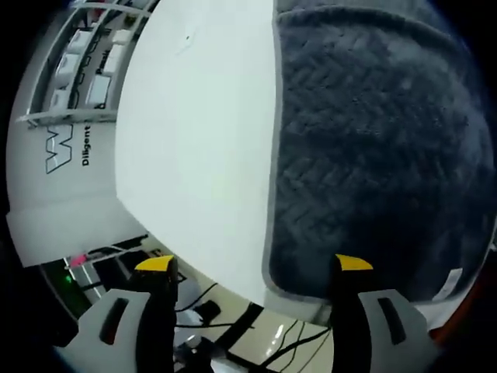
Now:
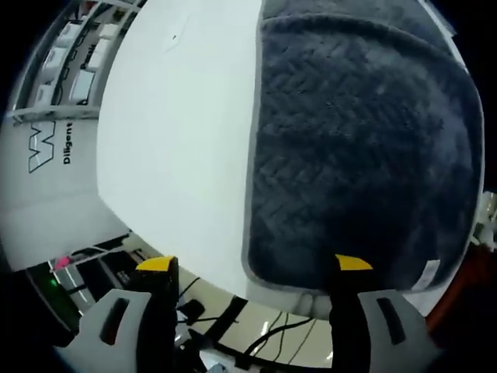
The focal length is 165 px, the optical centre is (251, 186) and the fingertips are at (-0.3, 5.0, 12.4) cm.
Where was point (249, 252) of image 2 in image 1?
[270, 261]
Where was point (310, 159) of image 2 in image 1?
[337, 160]
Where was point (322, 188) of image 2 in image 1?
[349, 190]
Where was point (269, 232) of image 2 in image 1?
[293, 239]
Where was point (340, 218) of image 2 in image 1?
[367, 223]
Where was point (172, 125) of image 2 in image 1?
[190, 126]
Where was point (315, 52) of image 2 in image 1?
[336, 45]
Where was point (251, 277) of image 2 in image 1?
[270, 287]
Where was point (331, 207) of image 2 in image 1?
[357, 210]
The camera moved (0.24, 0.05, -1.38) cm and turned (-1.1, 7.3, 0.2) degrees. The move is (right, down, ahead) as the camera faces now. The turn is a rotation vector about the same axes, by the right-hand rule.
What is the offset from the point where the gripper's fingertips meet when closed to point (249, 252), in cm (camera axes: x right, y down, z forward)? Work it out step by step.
Same point in image 1: (270, 261)
Lens distortion: small
Corrected for the turn = (270, 261) rotated by (1.1, -7.3, -0.2) degrees = (249, 257)
Parallax in y = 257 - 252 = 5 px, too small to triangulate
Depth by eye ≈ 20.6 cm
Right of the camera ≈ -0.2 cm
Down from the camera ≈ 8.7 cm
From the fingertips = (right, down, depth) - fingertips = (-0.2, 8.7, 20.6) - (-0.3, 5.0, 12.4) = (0.1, 3.7, 8.2) cm
Would the fingertips close on that exact spot? no
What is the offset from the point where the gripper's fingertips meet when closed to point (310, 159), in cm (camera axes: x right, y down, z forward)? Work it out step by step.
Same point in image 1: (337, 160)
Lens distortion: too large to triangulate
Depth by eye ≈ 15.5 cm
Right of the camera ≈ 5.9 cm
Down from the camera ≈ -2.6 cm
From the fingertips = (right, down, depth) - fingertips = (5.9, -2.6, 15.5) - (-0.3, 5.0, 12.4) = (6.2, -7.6, 3.1) cm
Would the fingertips close on that exact spot? no
